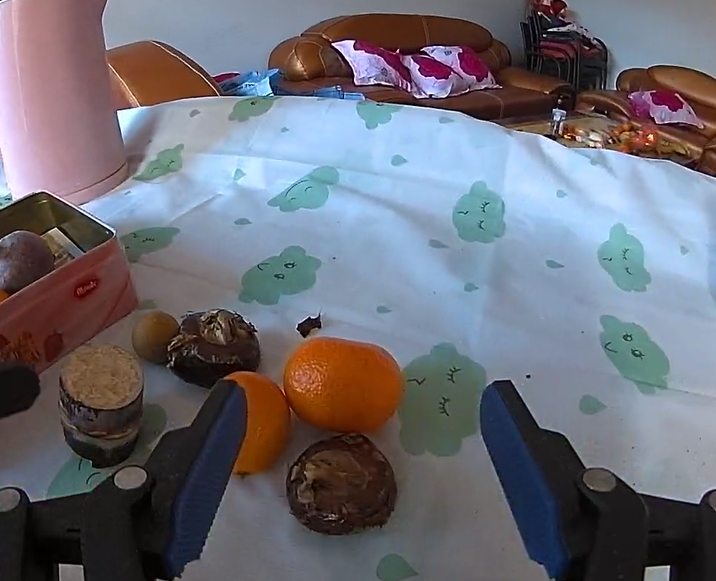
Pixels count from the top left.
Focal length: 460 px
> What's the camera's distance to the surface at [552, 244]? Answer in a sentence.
Seen from the camera, the surface at [552, 244] lies at a depth of 32.4 centimeters.
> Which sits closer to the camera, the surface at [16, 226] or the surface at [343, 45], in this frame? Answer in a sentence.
Comparing the surface at [16, 226] with the surface at [343, 45], the nearer to the camera is the surface at [16, 226].
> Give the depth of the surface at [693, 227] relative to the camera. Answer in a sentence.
The surface at [693, 227] sits 29.6 centimeters from the camera.
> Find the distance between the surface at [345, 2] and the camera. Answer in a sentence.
Relative to the camera, the surface at [345, 2] sits at a depth of 263.5 centimeters.
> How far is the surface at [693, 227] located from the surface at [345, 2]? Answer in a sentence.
The direct distance between the surface at [693, 227] and the surface at [345, 2] works out to 302.9 centimeters.
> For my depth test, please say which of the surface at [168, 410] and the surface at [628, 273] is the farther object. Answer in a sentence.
Out of the surface at [168, 410] and the surface at [628, 273], the one further from the camera is the surface at [628, 273].
